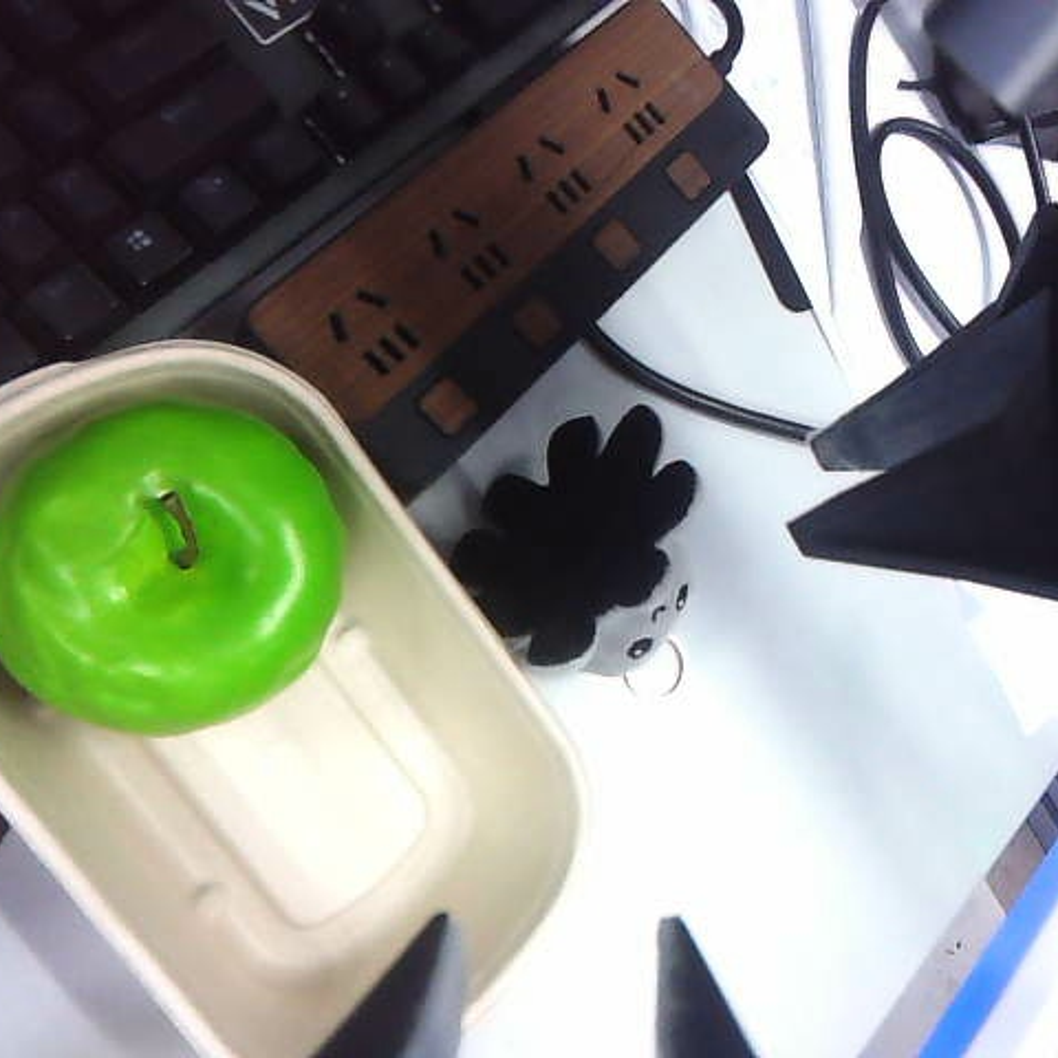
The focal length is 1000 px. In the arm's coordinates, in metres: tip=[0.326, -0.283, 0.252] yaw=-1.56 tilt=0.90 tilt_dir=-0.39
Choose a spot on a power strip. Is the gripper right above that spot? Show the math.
Power strip: pixel (463, 285)
Where the gripper would land: (271, 861)
Error right in the image: about 0.028 m
Error up in the image: about 0.169 m
Image right, in the arm's axes = (cos(yaw), sin(yaw)) = (cos(-1.56), sin(-1.56)) = (0.011, -1.000)
Image up, in the arm's axes = (-sin(yaw), cos(yaw)) = (1.000, 0.011)
Move = error right * image right + error up * image up = 0.028 * (0.011, -1.000) + 0.169 * (1.000, 0.011) = (0.169, -0.026) m
Goal = tip + move = (0.326, -0.283) + (0.169, -0.026) = (0.495, -0.309) m
Length of the move = sqrt(0.169^2 + (-0.026)^2) = 0.171 m
Lined up (within 0.02 m)? 0.171 >= 0.02, so no
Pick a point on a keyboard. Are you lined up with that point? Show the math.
Keyboard: pixel (135, 153)
Where the gripper would land: (271, 861)
Error right in the image: about -0.062 m
Error up in the image: about 0.174 m
Image right, in the arm's axes = (cos(yaw), sin(yaw)) = (cos(-1.56), sin(-1.56)) = (0.011, -1.000)
Image up, in the arm's axes = (-sin(yaw), cos(yaw)) = (1.000, 0.011)
Move = error right * image right + error up * image up = -0.062 * (0.011, -1.000) + 0.174 * (1.000, 0.011) = (0.173, 0.064) m
Goal = tip + move = (0.326, -0.283) + (0.173, 0.064) = (0.499, -0.219) m
Length of the move = sqrt(0.173^2 + 0.064^2) = 0.184 m
Lined up (within 0.02 m)? 0.184 >= 0.02, so no
